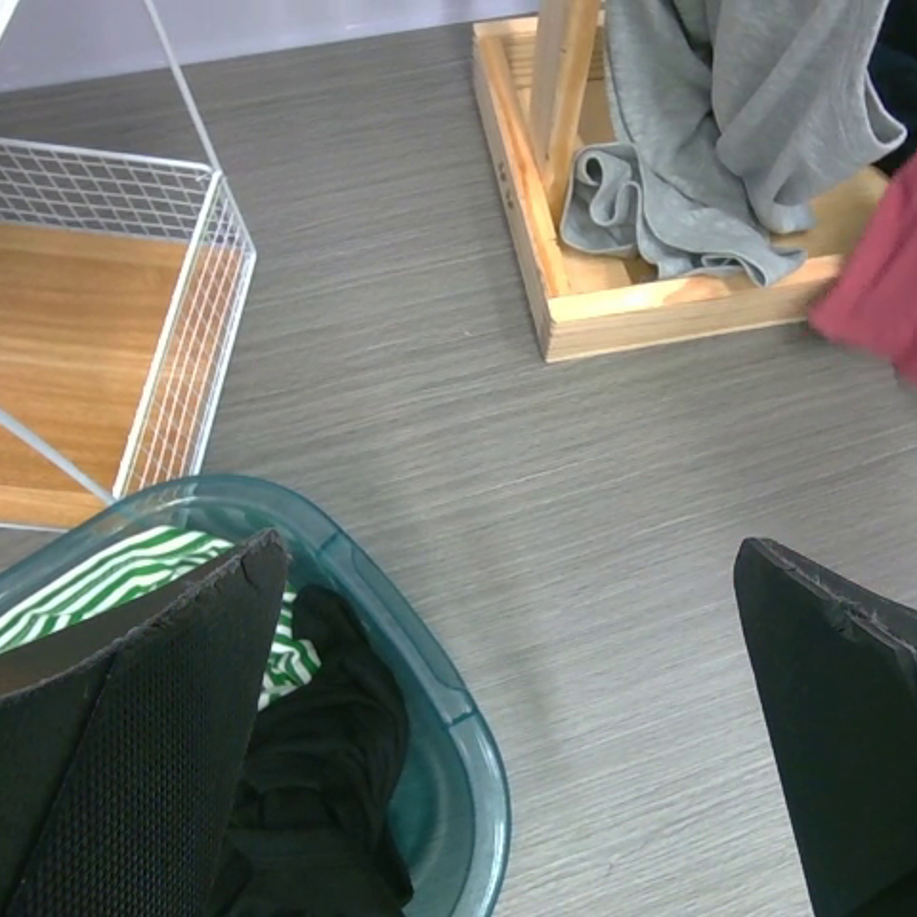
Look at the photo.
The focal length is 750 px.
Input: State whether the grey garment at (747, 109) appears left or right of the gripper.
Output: Right, I think.
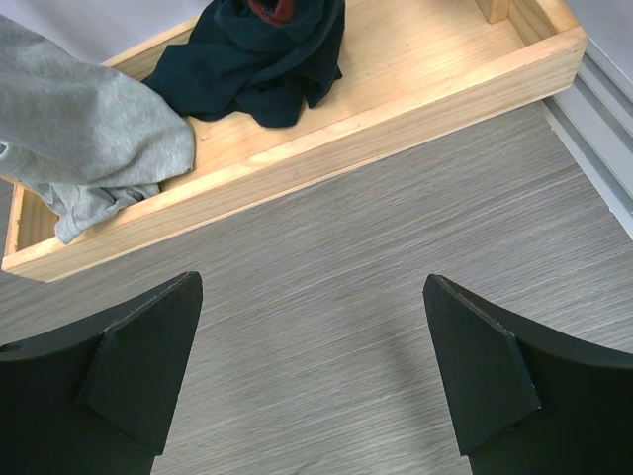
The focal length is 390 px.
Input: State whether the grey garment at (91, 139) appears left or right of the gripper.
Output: Left, I think.
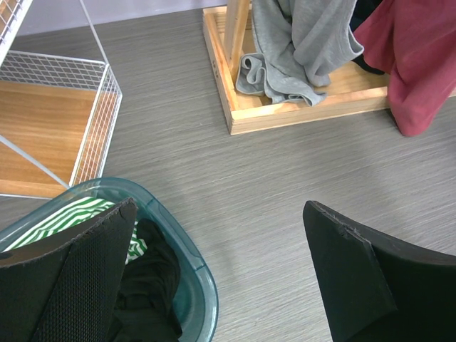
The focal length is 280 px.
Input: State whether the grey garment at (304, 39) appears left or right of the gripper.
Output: Right, I think.
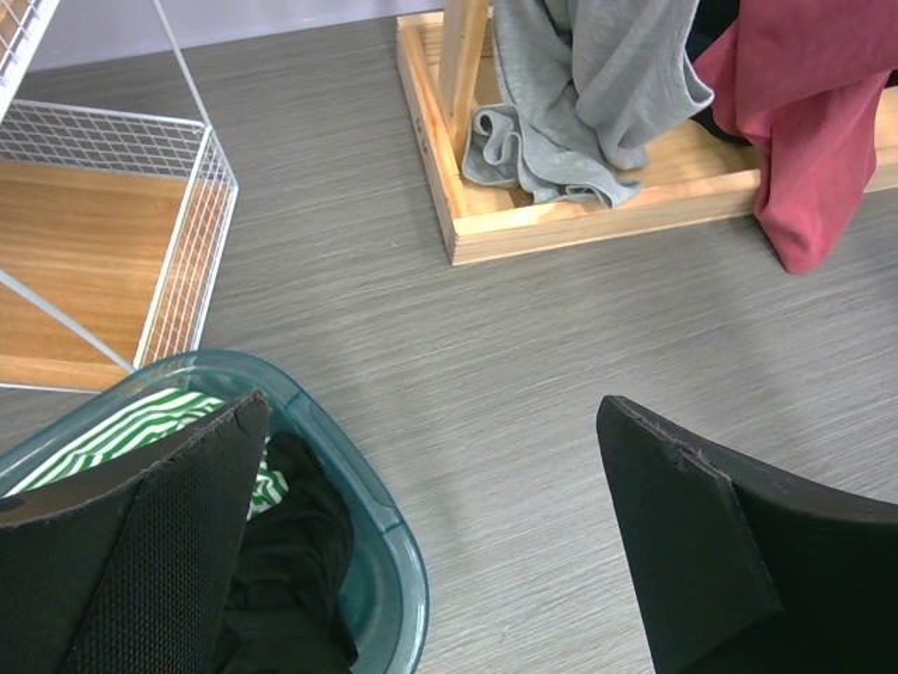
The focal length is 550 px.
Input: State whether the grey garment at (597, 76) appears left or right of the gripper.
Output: Right, I think.
